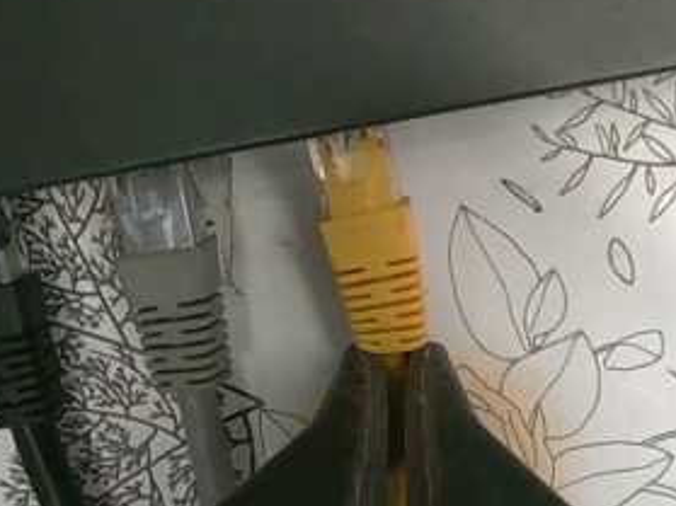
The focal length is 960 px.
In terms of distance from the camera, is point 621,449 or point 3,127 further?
point 621,449

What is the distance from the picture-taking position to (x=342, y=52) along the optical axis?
121 millimetres

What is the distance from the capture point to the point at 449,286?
0.150m

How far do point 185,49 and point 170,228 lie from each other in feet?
0.094

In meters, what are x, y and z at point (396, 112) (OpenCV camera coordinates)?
(0.008, -0.018, 0.122)

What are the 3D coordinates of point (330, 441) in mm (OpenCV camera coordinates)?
(-1, 20, 101)

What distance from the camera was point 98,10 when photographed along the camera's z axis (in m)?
0.125

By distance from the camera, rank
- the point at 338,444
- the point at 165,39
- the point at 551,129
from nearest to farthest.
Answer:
the point at 338,444 < the point at 165,39 < the point at 551,129

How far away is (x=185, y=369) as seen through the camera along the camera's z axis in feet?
0.478

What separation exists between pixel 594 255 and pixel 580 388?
2.2cm

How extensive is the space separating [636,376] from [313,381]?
51mm

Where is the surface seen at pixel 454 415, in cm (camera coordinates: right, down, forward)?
(1.4, 1.9, 11.0)

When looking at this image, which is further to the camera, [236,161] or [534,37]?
[236,161]

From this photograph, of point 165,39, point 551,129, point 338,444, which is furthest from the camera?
point 551,129

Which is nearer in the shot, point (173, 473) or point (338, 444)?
point (338, 444)

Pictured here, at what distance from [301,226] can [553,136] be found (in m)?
0.042

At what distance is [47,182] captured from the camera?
130 mm

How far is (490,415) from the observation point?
0.499ft

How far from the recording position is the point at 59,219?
0.156 meters

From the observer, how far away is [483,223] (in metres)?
0.148

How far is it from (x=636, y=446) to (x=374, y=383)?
0.172 ft

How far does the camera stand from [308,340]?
15.4 cm

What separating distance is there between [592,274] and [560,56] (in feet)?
0.137
